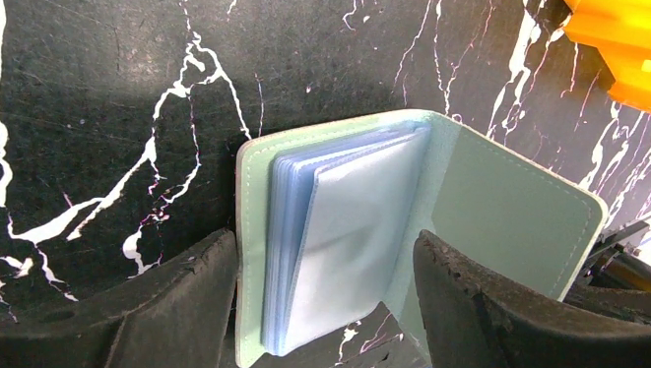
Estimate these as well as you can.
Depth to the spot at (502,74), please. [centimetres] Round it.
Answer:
It's about 19 centimetres away.
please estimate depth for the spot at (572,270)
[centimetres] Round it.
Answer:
I'd estimate 13 centimetres.
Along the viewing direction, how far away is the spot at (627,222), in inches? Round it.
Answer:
Its depth is about 18 inches.
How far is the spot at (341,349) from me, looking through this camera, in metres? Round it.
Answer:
It's about 0.24 metres away.
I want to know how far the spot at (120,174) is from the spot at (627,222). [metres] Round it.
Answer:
It's about 0.51 metres.
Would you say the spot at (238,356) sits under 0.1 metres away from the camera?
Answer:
nope
